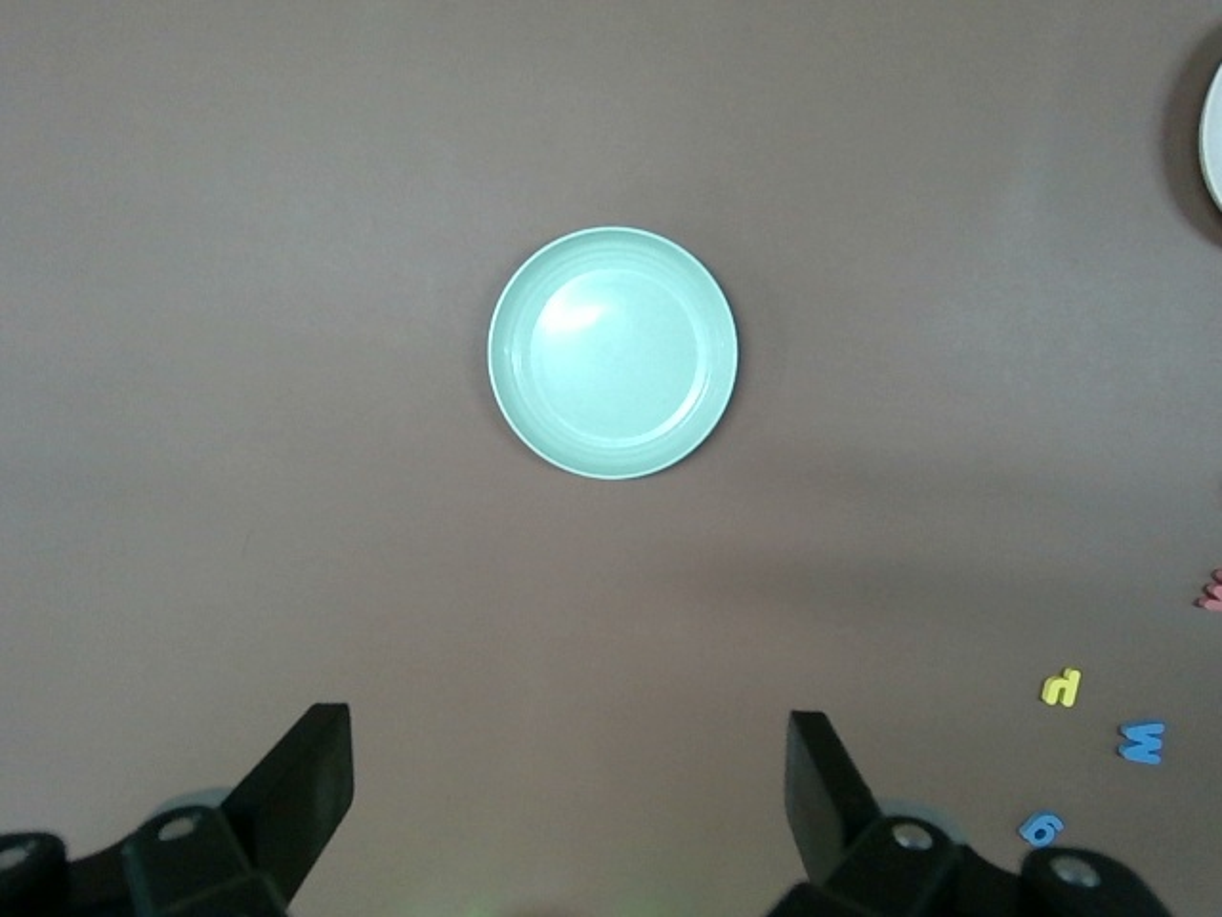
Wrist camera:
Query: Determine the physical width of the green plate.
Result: 20.2 cm.
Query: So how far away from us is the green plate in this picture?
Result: 60.9 cm.
